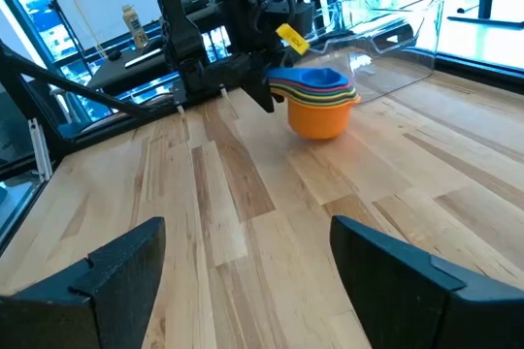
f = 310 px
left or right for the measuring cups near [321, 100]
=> Right
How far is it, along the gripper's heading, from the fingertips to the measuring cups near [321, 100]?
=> 294 mm
